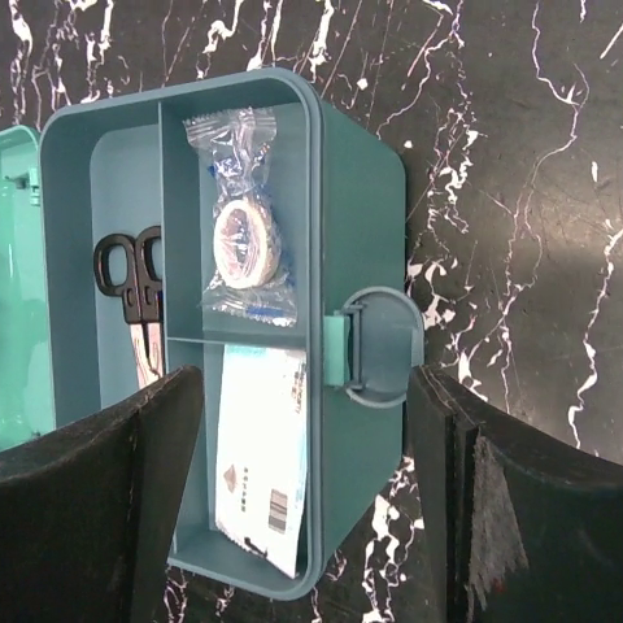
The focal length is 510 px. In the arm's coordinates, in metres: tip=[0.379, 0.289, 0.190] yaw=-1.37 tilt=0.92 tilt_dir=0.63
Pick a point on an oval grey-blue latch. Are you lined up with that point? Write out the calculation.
Oval grey-blue latch: at (373, 343)
Spot straight below the gripper: (381, 348)
Offset right in the picture ≈ -0.003 m
Offset up in the picture ≈ 0.002 m
Picture right, in the arm's axes = (cos(yaw), sin(yaw)) = (cos(-1.37), sin(-1.37)) = (0.199, -0.980)
Picture up, in the arm's axes = (-sin(yaw), cos(yaw)) = (0.980, 0.199)
Move = offset right × picture right + offset up × picture up = -0.003 × (0.199, -0.980) + 0.002 × (0.980, 0.199) = (0.001, 0.003) m
New position = tip + move = (0.379, 0.289) + (0.001, 0.003) = (0.380, 0.292) m
Distance to move = √(0.001² + 0.003²) = 0.003 m
Lined up (within 0.02 m)? 0.003 < 0.02, so yes
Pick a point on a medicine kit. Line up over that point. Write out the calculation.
Medicine kit: at (210, 226)
Spot straight below the gripper: (381, 348)
Offset right in the picture ≈ -0.088 m
Offset up in the picture ≈ 0.052 m
Picture right, in the arm's axes = (cos(yaw), sin(yaw)) = (cos(-1.37), sin(-1.37)) = (0.199, -0.980)
Picture up, in the arm's axes = (-sin(yaw), cos(yaw)) = (0.980, 0.199)
Move = offset right × picture right + offset up × picture up = -0.088 × (0.199, -0.980) + 0.052 × (0.980, 0.199) = (0.033, 0.097) m
New position = tip + move = (0.379, 0.289) + (0.033, 0.097) = (0.412, 0.386) m
Distance to move = √(0.033² + 0.097²) = 0.102 m
Lined up already (within 0.02 m)? 0.102 ≥ 0.02, so no
